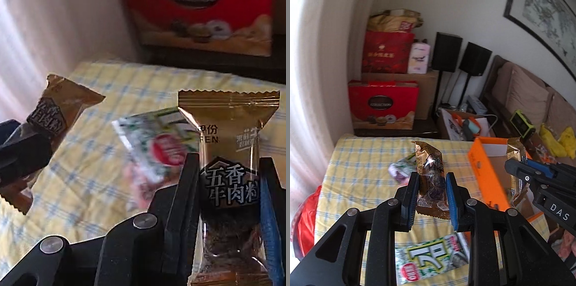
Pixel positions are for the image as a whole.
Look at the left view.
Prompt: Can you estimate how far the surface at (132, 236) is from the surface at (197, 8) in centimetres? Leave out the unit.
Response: 60.5

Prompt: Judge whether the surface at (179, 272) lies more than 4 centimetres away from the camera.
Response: yes

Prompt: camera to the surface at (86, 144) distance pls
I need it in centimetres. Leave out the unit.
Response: 38.0

